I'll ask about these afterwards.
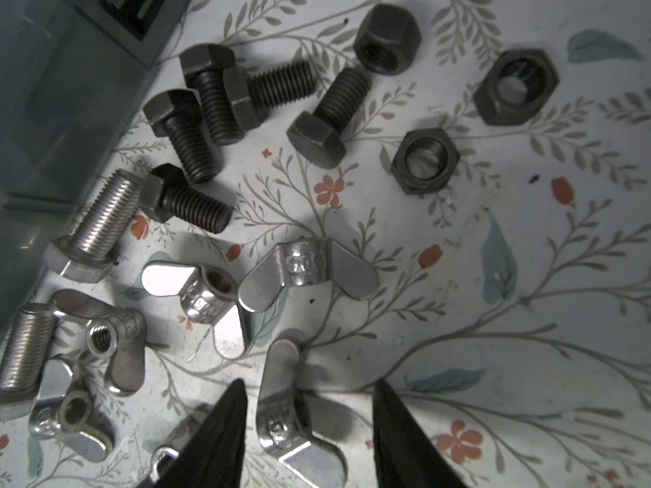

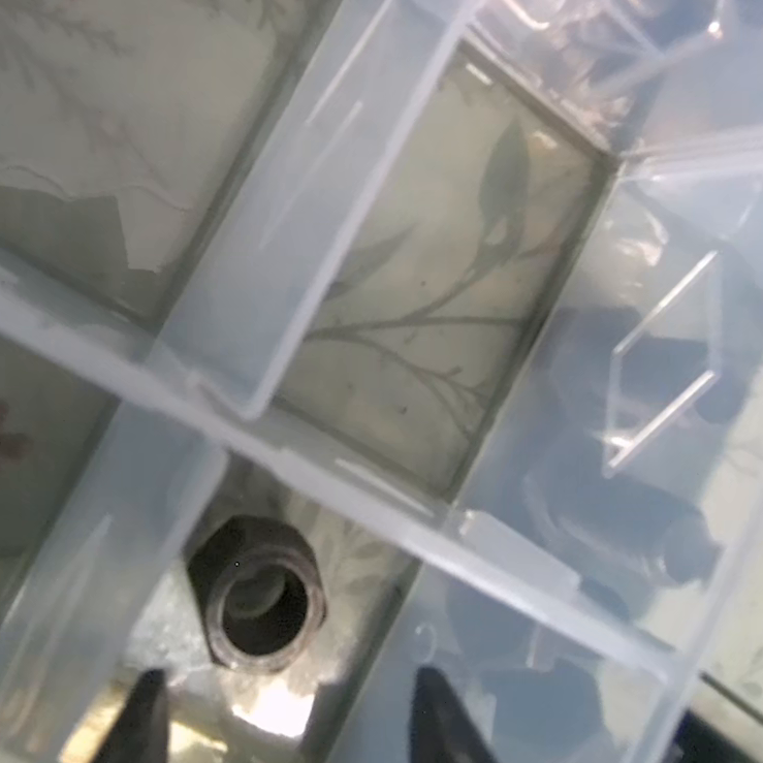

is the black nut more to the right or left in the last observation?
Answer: left
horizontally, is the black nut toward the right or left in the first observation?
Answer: right
